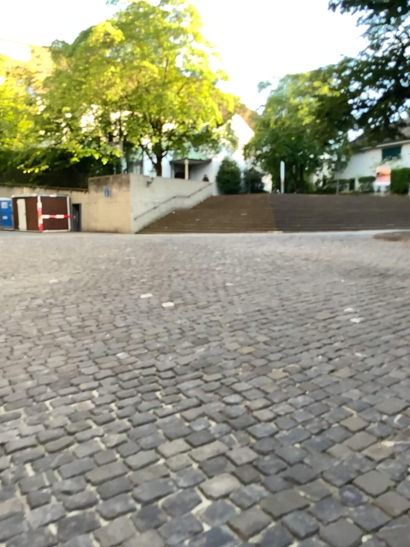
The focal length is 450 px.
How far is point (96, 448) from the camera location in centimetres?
232

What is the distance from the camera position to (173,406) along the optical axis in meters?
2.81

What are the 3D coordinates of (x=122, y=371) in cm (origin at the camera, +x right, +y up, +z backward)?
(-62, -78, -335)

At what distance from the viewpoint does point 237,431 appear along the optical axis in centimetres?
249

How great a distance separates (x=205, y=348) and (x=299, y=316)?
1312 mm

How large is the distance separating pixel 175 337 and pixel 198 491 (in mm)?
2130

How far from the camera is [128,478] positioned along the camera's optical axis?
2082 millimetres

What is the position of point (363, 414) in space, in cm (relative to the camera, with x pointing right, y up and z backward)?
(94, -87, -264)

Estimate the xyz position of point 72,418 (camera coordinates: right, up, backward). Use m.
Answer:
(-0.78, -0.89, -2.65)

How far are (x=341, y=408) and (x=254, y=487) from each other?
0.96m

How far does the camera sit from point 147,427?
8.37 feet

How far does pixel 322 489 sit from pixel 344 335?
216 cm

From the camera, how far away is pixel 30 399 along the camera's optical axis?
115 inches

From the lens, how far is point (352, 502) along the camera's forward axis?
191 cm

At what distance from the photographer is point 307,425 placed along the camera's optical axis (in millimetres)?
2553

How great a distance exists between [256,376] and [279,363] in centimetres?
31

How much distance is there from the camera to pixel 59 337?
162 inches
